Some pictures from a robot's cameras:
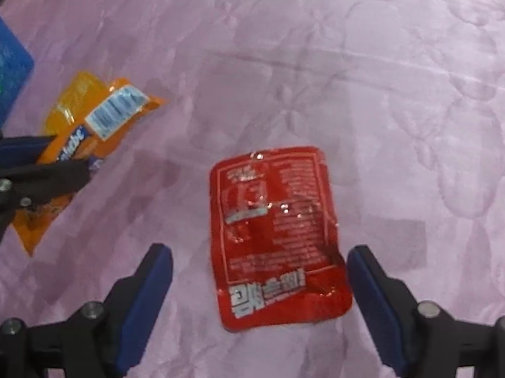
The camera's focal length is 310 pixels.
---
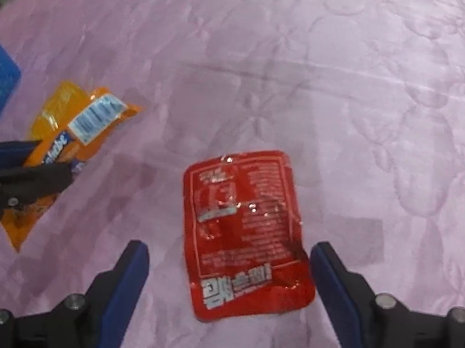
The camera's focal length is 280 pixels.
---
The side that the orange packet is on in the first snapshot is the left.
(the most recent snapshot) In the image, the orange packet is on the left.
